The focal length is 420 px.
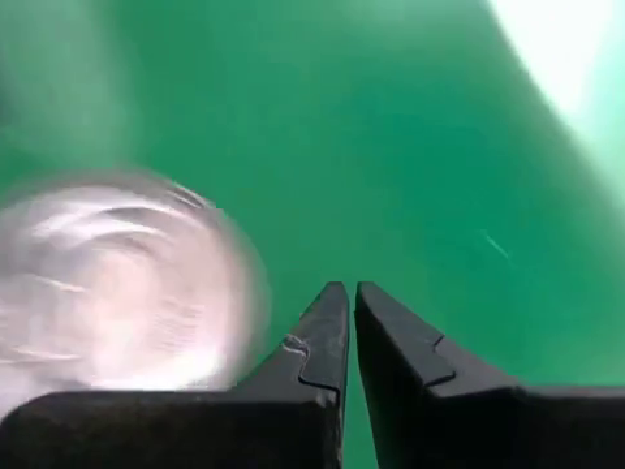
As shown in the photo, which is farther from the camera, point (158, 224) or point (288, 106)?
point (288, 106)

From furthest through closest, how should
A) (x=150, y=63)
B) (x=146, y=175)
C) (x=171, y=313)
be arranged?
(x=150, y=63), (x=146, y=175), (x=171, y=313)

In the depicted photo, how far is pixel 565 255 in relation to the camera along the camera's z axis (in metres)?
0.190

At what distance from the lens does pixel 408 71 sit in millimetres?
220

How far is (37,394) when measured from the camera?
13.0cm

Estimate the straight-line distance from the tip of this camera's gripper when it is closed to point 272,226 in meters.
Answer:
0.069

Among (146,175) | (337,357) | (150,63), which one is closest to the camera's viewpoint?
(337,357)

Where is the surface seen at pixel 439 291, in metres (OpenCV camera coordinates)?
(0.051, 0.023, 0.171)

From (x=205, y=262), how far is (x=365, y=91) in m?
0.116

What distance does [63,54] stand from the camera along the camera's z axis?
184 millimetres

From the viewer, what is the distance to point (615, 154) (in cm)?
22.4

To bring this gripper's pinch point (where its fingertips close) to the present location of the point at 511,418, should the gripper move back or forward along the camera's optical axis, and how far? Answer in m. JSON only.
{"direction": "back", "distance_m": 0.069}

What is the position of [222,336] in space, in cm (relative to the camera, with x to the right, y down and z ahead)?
(-3.1, 3.5, 14.8)

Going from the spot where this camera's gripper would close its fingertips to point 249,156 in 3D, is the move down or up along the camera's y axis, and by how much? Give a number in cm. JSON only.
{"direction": "up", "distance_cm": 5.1}

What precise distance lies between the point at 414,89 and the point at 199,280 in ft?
0.473

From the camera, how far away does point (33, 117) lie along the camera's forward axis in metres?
0.169

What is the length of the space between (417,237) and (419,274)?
16 mm

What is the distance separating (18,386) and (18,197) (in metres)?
0.067

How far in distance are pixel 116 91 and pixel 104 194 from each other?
51 mm

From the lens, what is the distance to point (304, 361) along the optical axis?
0.216ft

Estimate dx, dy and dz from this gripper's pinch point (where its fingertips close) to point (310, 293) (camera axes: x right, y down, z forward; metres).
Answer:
(-0.013, 0.005, 0.051)

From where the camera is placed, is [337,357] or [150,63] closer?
[337,357]

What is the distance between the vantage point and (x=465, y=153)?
204 millimetres

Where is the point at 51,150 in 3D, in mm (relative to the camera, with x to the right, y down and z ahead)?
(-102, -33, 165)

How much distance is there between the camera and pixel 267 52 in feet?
0.679

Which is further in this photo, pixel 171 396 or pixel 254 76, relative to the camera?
pixel 254 76

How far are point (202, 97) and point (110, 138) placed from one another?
0.143 feet
